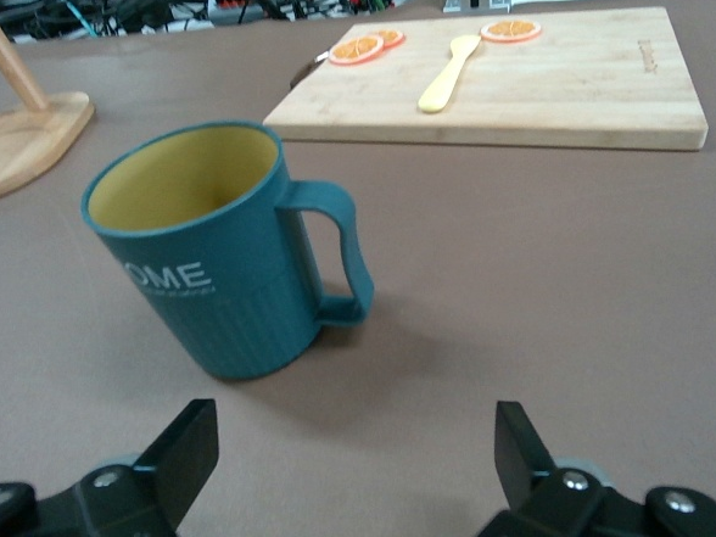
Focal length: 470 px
How should the gripper move sideways to line up with the handle at (x=326, y=199): to the left or to the right?
A. right B. left
Answer: B
which way does the handle at (x=326, y=199) need to move to get to the cup at (x=194, y=195)? left or right?
A. left B. right
Answer: A
